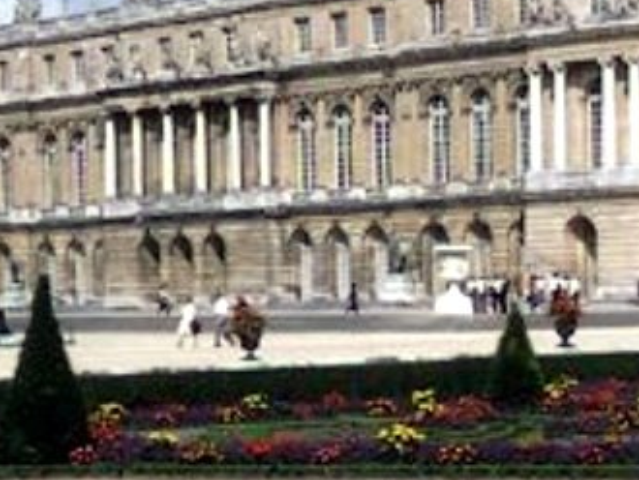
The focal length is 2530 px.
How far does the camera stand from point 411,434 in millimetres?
24300

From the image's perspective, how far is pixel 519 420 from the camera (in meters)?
28.5

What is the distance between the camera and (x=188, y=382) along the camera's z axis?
31502 millimetres

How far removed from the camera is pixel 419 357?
37.3 m

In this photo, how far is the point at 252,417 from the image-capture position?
30.1m

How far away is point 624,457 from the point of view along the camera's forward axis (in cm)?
2299

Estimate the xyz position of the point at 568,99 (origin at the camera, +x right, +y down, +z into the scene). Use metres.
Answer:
(7.69, -4.34, 77.85)

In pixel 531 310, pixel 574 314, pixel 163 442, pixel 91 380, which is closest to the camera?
pixel 163 442

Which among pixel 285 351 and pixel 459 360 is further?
pixel 285 351

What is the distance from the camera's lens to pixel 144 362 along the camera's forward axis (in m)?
41.6

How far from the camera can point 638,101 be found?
75416 mm

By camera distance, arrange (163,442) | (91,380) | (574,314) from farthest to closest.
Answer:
1. (574,314)
2. (91,380)
3. (163,442)

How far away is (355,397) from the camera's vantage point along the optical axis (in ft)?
104

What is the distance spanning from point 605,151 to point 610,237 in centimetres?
262

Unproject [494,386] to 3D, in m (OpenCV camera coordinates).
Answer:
(2.14, 1.78, 30.86)

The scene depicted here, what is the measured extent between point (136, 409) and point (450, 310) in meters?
38.1

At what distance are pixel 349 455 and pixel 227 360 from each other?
1793 centimetres

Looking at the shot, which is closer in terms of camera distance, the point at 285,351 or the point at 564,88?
the point at 285,351

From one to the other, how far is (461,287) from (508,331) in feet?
140

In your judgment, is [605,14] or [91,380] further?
[605,14]

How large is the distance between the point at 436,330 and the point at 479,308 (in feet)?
46.7

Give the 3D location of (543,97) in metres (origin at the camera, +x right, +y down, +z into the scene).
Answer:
(6.96, -4.43, 78.46)

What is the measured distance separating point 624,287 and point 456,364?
43.3 metres
